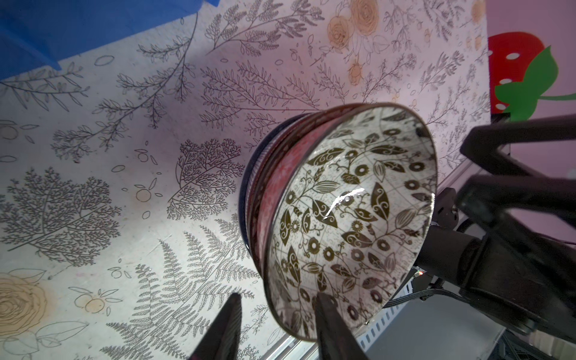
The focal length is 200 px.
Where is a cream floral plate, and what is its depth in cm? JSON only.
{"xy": [351, 223], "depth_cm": 15.6}
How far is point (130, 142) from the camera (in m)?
0.139
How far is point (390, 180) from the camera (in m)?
0.137
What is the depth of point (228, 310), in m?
0.080
